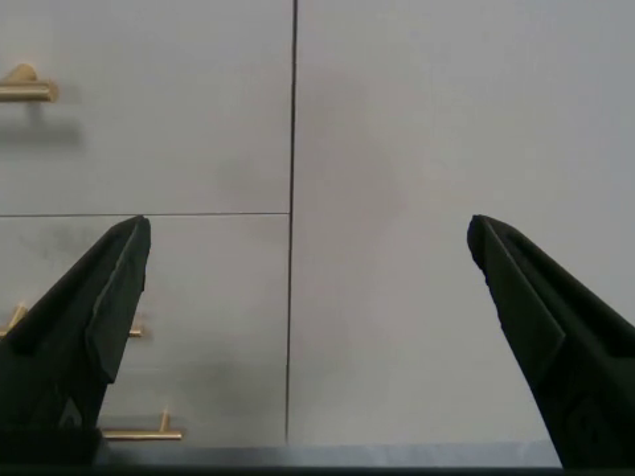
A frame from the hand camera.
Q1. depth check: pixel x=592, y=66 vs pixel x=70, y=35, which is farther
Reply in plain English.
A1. Pixel x=592, y=66 is deeper.

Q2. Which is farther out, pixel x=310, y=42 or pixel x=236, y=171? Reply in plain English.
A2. Pixel x=236, y=171, by depth.

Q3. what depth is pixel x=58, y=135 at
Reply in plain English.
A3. 25.2 cm.

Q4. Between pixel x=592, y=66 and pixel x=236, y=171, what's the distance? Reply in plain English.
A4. Looks like 22.0 cm.

